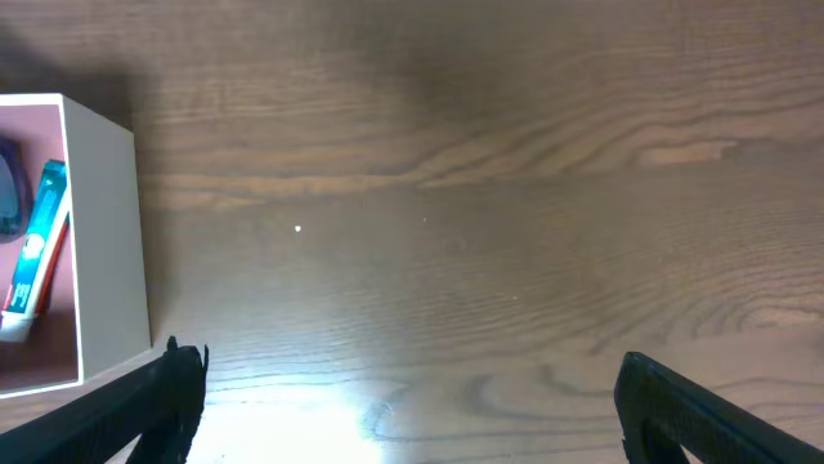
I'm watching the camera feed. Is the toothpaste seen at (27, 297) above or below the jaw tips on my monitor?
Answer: Above.
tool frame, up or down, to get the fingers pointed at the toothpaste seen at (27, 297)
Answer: Down.
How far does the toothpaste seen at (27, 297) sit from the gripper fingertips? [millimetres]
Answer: About 374 mm.
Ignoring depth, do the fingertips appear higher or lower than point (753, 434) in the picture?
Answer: Higher.
